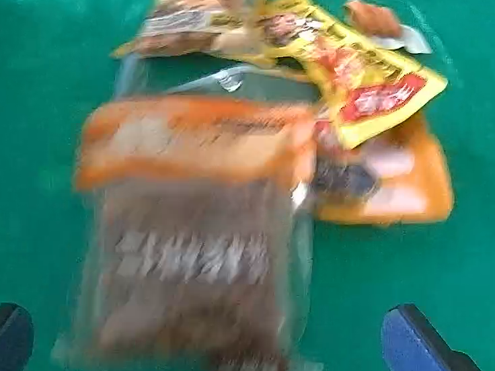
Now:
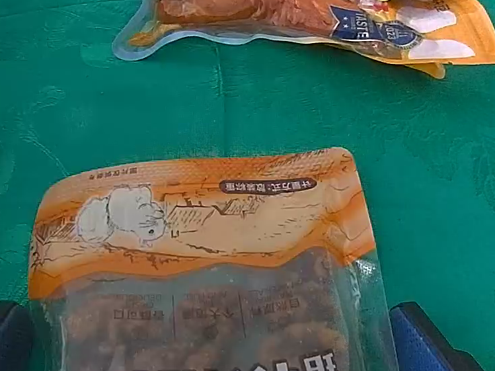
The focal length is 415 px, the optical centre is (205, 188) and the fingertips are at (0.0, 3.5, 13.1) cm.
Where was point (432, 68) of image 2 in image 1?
[384, 222]
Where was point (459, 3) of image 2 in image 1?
[419, 141]
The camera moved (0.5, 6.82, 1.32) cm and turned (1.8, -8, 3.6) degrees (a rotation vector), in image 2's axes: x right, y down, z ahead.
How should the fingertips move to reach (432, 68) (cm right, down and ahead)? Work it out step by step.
Match in image 1: (384, 222)
Lens distortion: too large to triangulate
Depth ≈ 16.2 cm
Right of the camera ≈ 10.3 cm
Down from the camera ≈ -5.4 cm
Offset = (right, down, depth) - fingertips = (10.3, -5.4, 16.2) - (0.0, 3.5, 13.1) = (10.3, -8.9, 3.1) cm
Between the fingers? no
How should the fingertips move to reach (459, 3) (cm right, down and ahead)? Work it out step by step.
Match in image 1: (419, 141)
Lens distortion: too large to triangulate
Depth ≈ 16.3 cm
Right of the camera ≈ 12.6 cm
Down from the camera ≈ -9.2 cm
Offset = (right, down, depth) - fingertips = (12.6, -9.2, 16.3) - (0.0, 3.5, 13.1) = (12.6, -12.7, 3.2) cm
Between the fingers? no
